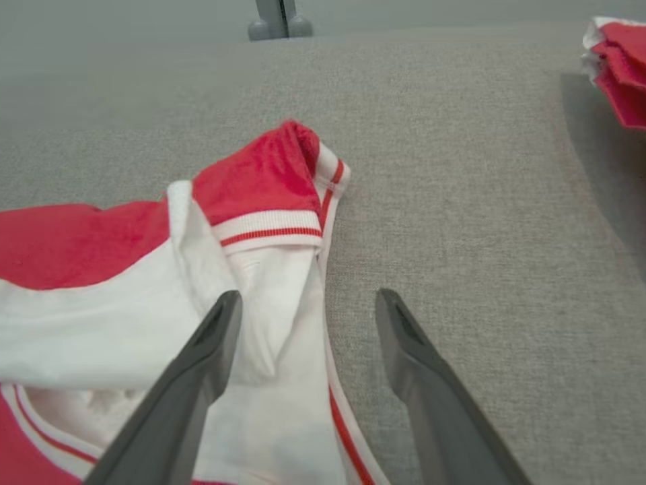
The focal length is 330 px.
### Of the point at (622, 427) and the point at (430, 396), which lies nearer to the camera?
the point at (430, 396)

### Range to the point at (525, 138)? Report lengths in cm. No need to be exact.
19 cm

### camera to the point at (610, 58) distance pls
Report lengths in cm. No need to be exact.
17 cm

